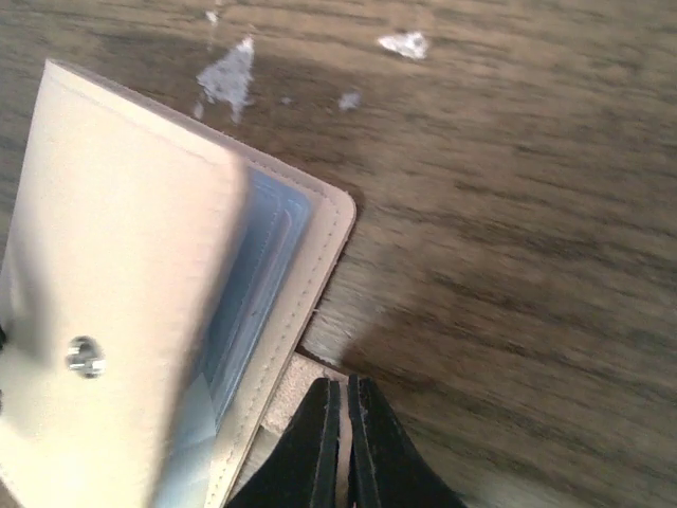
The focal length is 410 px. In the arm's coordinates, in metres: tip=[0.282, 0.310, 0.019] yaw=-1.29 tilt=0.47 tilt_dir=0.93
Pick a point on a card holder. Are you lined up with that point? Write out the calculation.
Card holder: at (167, 246)
Where the gripper would land: (346, 398)
Offset right in the picture ≈ -0.022 m
Offset up in the picture ≈ 0.038 m
Picture right, in the arm's axes = (cos(yaw), sin(yaw)) = (cos(-1.29), sin(-1.29)) = (0.277, -0.961)
Picture up, in the arm's axes = (-sin(yaw), cos(yaw)) = (0.961, 0.277)
Move = offset right × picture right + offset up × picture up = -0.022 × (0.277, -0.961) + 0.038 × (0.961, 0.277) = (0.030, 0.032) m
New position = tip + move = (0.282, 0.310) + (0.030, 0.032) = (0.312, 0.342) m
Length of the move = √(0.030² + 0.032²) = 0.044 m
Lined up (within 0.02 m)? 0.044 ≥ 0.02, so no
